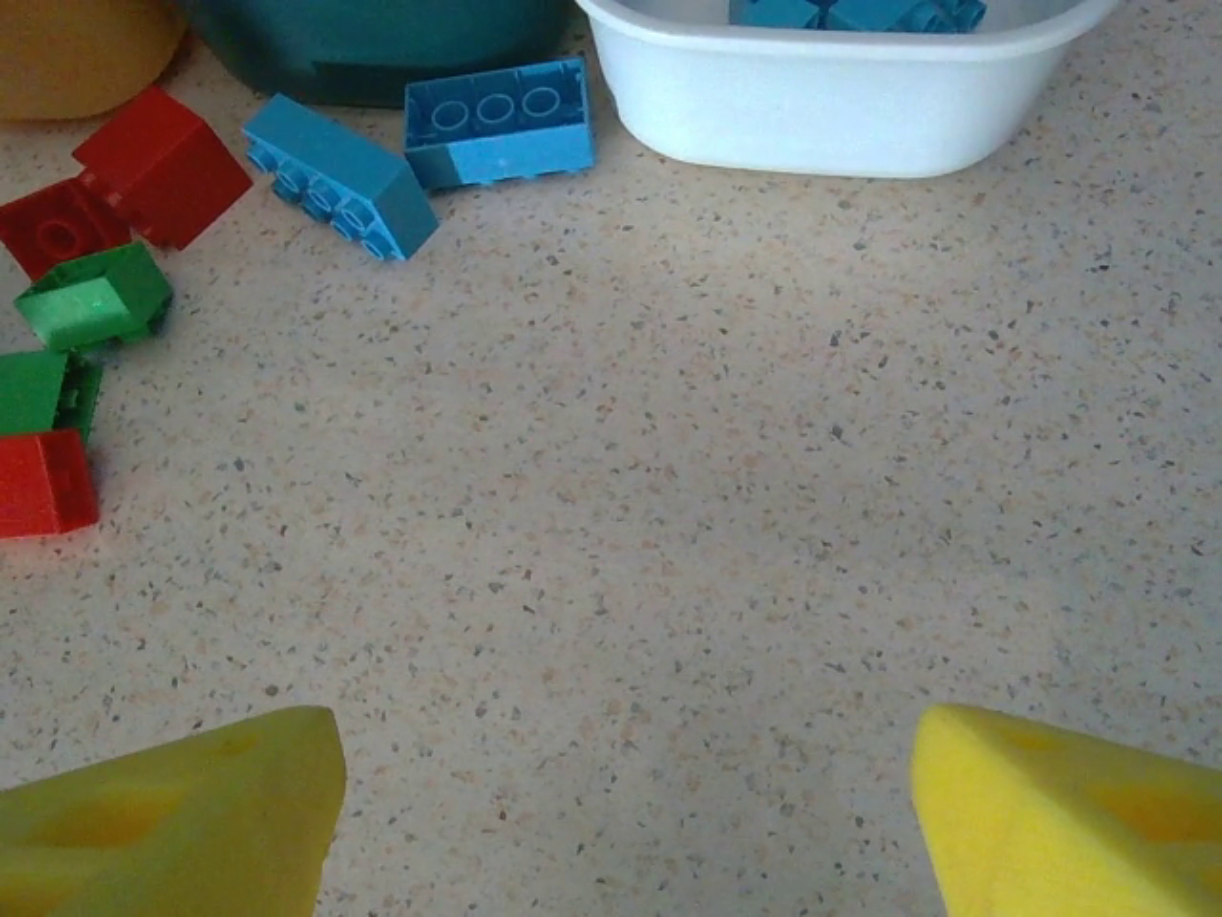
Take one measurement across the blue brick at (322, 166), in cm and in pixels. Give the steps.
True size ≈ 7.0 cm
Edges: (250, 121), (429, 234)
Size in the image = √((429 - 250)² + (234 - 121)²) = 212 px
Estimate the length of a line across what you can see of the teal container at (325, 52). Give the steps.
True size ≈ 12.4 cm
Edges: (216, 53), (550, 53)
Size in the image = 550 - 216 = 334 px
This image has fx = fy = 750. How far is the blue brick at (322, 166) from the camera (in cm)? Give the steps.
Distance from the camera = focal length · true size / size in the image = 750 · 7.0 / 212 = 24.8 cm
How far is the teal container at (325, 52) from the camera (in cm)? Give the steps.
Distance from the camera = focal length · true size / size in the image = 750 · 12.4 / 334 = 27.8 cm
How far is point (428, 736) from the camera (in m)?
0.205
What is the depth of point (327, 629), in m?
0.219
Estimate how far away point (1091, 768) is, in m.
0.071
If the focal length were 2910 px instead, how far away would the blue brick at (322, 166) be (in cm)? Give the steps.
Distance from the camera = focal length · true size / size in the image = 2910 · 7.0 / 212 = 96.1 cm
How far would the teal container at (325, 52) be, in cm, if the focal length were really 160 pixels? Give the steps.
Distance from the camera = focal length · true size / size in the image = 160 · 12.4 / 334 = 5.9 cm
